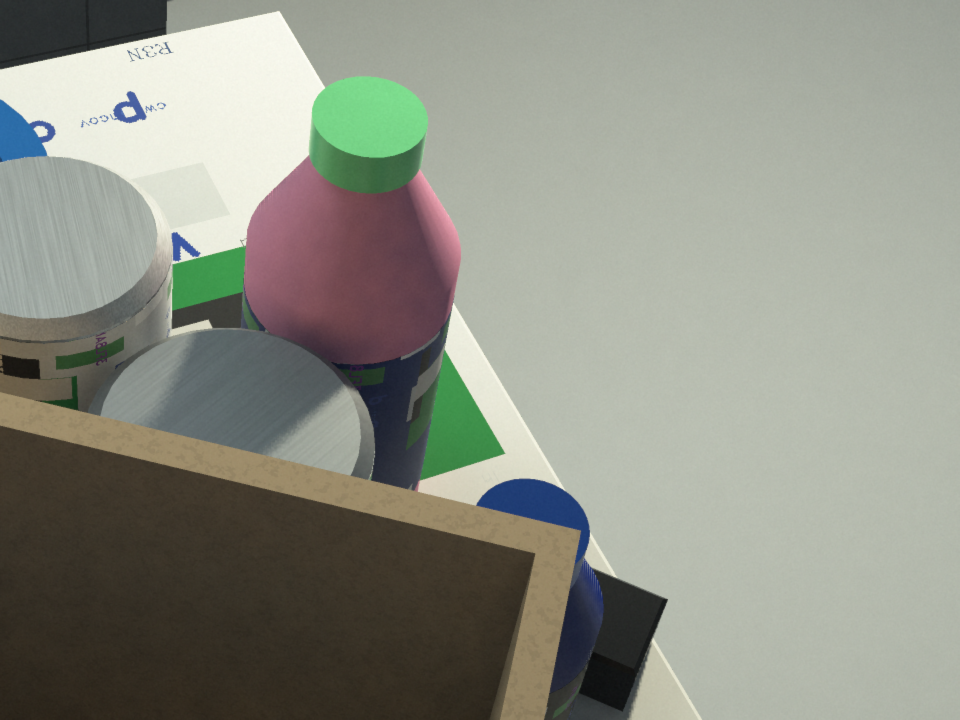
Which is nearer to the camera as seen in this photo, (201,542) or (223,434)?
(201,542)

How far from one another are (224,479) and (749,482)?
1171mm

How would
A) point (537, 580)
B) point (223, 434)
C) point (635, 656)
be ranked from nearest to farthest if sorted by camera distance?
point (537, 580), point (223, 434), point (635, 656)

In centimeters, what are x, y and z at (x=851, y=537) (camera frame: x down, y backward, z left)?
(13.9, -152.6, -29.2)

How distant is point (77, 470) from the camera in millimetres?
418

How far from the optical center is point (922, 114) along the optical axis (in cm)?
185.9

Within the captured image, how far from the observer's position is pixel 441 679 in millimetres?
453

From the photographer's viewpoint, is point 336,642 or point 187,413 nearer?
point 336,642

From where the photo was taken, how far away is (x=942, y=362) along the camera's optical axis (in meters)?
1.66

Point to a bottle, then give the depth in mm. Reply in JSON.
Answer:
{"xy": [362, 262], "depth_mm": 511}

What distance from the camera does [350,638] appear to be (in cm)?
44.7

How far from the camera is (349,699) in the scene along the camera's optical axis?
468 millimetres

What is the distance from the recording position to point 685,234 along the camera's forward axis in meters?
1.71

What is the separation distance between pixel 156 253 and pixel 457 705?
145 mm

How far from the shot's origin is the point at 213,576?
43.9 cm

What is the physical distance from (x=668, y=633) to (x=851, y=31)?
748 mm

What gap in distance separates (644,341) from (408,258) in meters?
1.12

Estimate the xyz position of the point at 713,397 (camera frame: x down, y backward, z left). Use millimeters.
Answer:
(31, -1599, -192)
